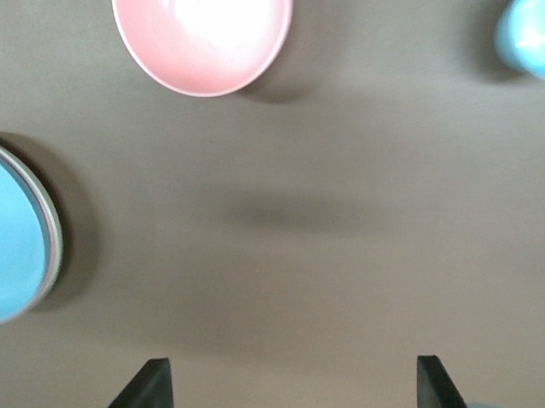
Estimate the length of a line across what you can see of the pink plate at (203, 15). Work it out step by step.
Real size ~ 12.9 cm
Edges: (116, 23), (289, 23)
Size in pixels = 289 - 116 = 173 px
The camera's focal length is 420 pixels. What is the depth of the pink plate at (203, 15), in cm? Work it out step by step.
Distance from the camera = focal length * real size / size in pixels = 420 * 12.9 / 173 = 31.3 cm
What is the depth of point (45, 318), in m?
0.47
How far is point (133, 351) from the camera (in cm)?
46.1
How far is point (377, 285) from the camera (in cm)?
39.6
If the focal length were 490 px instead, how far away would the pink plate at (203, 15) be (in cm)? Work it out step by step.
Distance from the camera = focal length * real size / size in pixels = 490 * 12.9 / 173 = 36.5 cm
